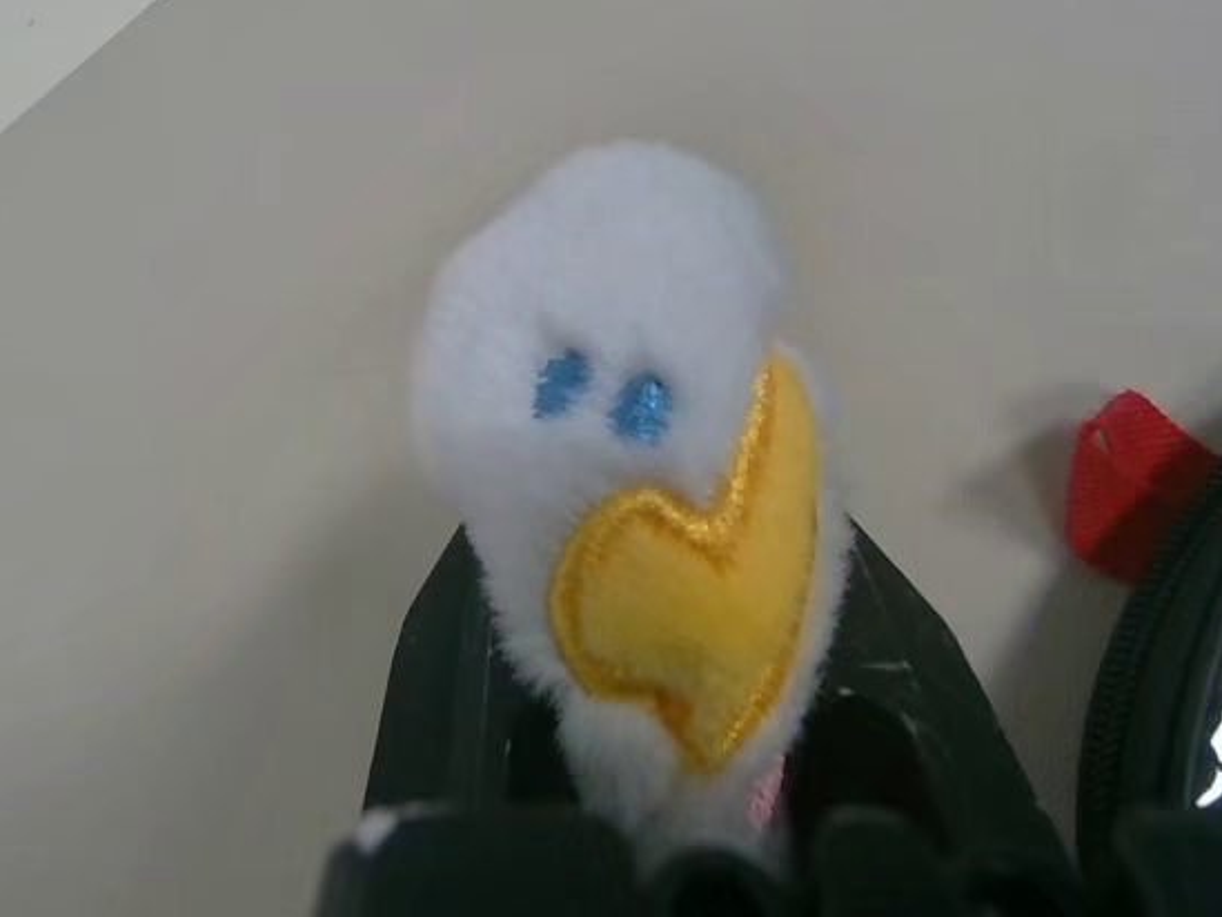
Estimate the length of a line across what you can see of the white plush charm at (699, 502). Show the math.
True size ≈ 2.8 cm
Edge pixels: (482, 566), (826, 466)
Size in the image = √((826 − 482)² + (566 − 466)²) = 358 px
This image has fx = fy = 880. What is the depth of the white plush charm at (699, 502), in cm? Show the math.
Depth = focal length × true size / size in the image = 880 × 2.8 / 358 = 6.9 cm
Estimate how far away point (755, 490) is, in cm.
6.5
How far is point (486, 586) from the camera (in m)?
0.067
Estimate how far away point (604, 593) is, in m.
0.061
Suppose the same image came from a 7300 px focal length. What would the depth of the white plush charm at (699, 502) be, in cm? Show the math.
Depth = focal length × true size / size in the image = 7300 × 2.8 / 358 = 57.1 cm
